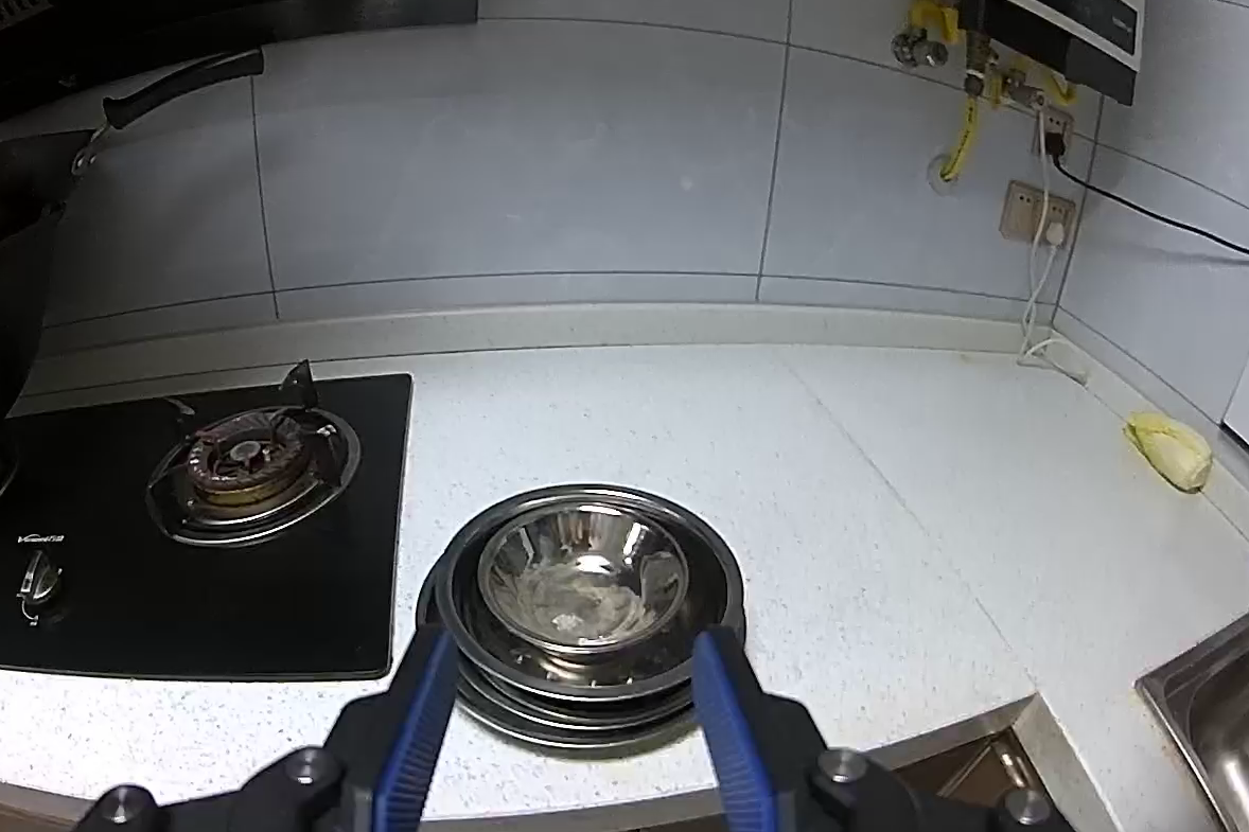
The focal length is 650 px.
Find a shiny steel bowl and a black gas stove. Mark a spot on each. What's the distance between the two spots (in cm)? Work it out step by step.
Shiny steel bowl: at (576, 577), depth ~ 43.2 cm
Black gas stove: at (205, 533), depth ~ 44.4 cm
Offset in the image plane ~ 28.8 cm
Depth offset = 44.4 - 43.2 = 1.2 cm
Straight-line distance = sqrt(offset in the image plane**2 + depth offset**2) = sqrt(28.8**2 + 1.2**2) = 28.8 cm
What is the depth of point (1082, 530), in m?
0.508
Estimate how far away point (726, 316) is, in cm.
77.3
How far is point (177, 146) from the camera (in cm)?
54.5
